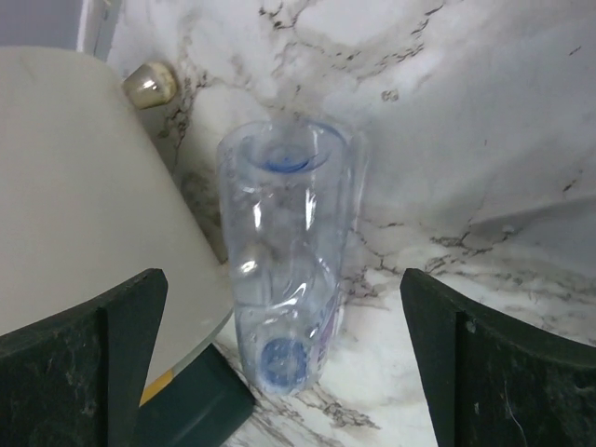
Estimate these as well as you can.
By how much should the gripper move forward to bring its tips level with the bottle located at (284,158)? 1.6 inches
